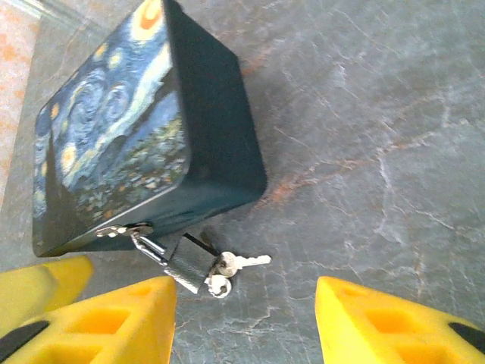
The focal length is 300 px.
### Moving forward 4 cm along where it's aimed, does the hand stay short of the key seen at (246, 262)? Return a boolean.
True

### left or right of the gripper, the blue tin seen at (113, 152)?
Left.

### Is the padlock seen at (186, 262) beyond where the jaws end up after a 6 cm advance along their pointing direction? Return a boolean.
True

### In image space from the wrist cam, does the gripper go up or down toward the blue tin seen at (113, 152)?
Up.

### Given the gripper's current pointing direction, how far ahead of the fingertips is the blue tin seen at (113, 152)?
About 9.6 cm.

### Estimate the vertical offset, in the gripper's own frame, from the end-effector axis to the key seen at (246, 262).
Down: 6.2 cm.

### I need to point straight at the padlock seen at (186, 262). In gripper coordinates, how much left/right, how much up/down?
Left: 4.1 cm; down: 6.6 cm.

